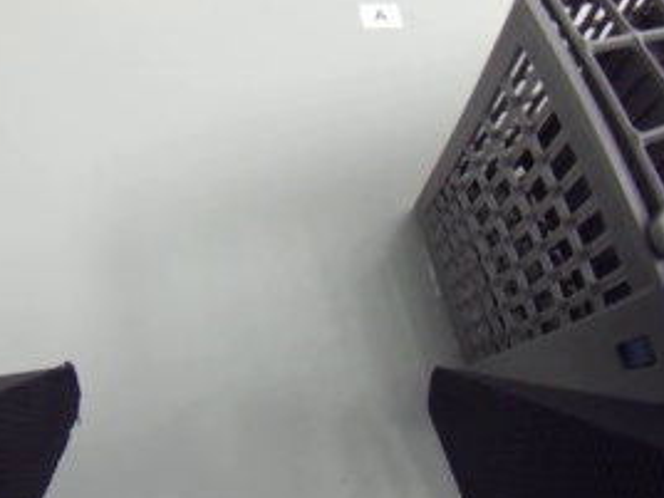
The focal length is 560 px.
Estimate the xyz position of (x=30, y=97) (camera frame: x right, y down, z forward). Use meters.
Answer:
(-0.127, -0.065, 0.208)

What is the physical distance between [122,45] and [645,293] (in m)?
0.218

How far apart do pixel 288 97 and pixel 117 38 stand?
0.270 feet

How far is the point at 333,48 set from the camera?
228mm

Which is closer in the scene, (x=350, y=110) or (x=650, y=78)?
(x=650, y=78)

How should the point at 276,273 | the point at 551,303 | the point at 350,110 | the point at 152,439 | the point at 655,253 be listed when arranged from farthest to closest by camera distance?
the point at 350,110 → the point at 276,273 → the point at 152,439 → the point at 551,303 → the point at 655,253

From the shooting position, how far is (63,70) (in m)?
0.214

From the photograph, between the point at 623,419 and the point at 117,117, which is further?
the point at 117,117

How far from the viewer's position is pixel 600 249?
0.332 ft

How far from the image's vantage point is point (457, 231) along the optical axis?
0.173 metres

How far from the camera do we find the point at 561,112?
104mm

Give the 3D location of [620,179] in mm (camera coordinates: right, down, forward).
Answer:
(51, -12, 90)

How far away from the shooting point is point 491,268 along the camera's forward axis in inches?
6.09

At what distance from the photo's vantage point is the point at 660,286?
8.3 cm

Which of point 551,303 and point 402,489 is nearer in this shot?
point 551,303

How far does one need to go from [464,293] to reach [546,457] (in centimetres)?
10.7

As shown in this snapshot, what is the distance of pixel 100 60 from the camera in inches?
8.54

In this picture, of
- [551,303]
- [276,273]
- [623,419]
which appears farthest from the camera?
[276,273]

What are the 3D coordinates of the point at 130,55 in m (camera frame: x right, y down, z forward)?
(-0.085, -0.083, 0.219)

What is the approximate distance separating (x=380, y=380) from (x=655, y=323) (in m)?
0.114

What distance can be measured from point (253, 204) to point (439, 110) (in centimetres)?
8.6

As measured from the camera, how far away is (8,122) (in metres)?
0.204

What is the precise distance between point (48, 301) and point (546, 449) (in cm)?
17.3
